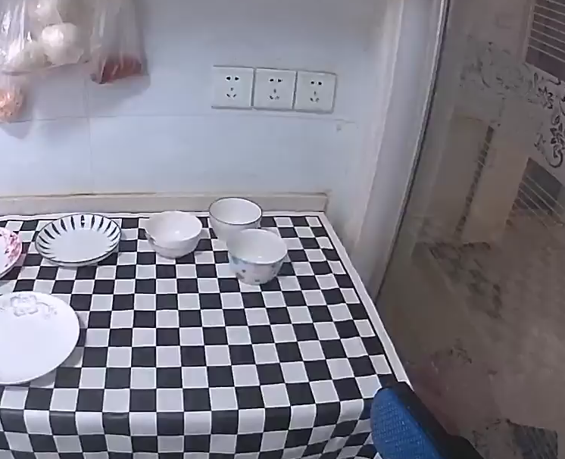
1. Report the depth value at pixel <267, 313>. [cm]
75.8 centimeters
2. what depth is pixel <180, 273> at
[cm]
81.2 centimeters
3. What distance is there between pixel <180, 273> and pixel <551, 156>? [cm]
62.7 centimeters
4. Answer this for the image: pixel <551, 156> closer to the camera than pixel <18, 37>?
yes
